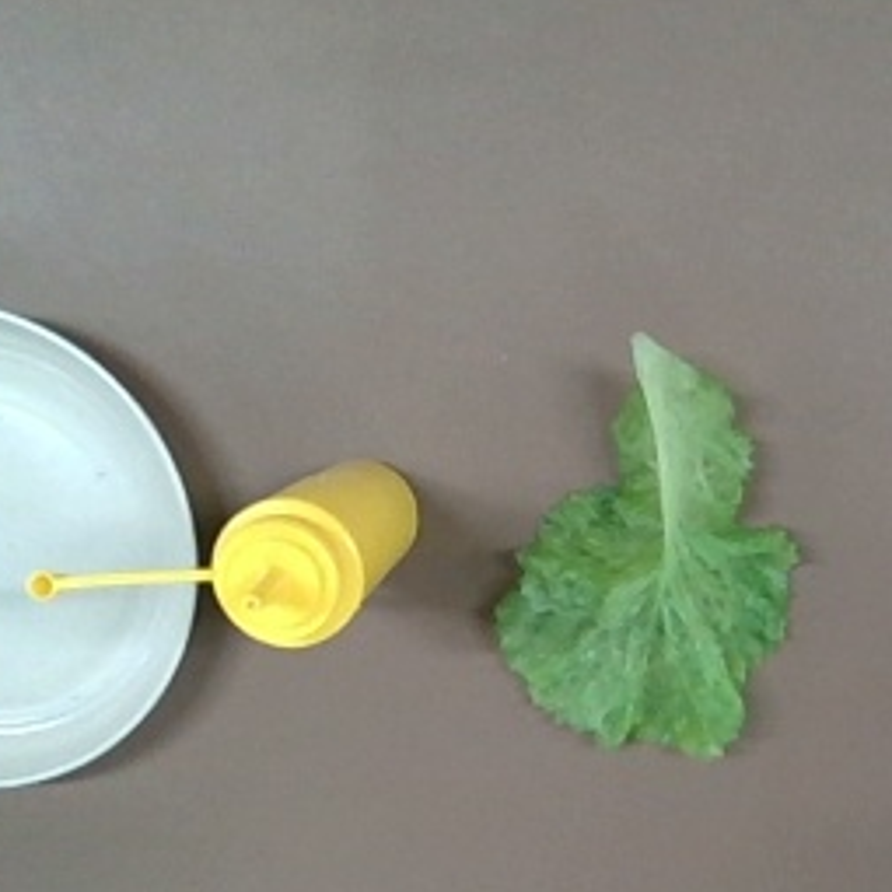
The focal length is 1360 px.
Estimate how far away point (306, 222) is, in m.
0.535
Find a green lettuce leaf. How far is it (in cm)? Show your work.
Position in the image: (638, 624)
Endpoints: (584, 730), (742, 430)
Size in pixels = sqrt((742 - 584)^2 + (730 - 430)^2) = 339 px
Physical size ≈ 14.0 cm
Depth = focal length * physical size / size in pixels = 1360 * 14.0 / 339 = 56.2 cm
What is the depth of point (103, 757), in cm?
58.3
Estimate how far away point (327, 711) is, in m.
0.577
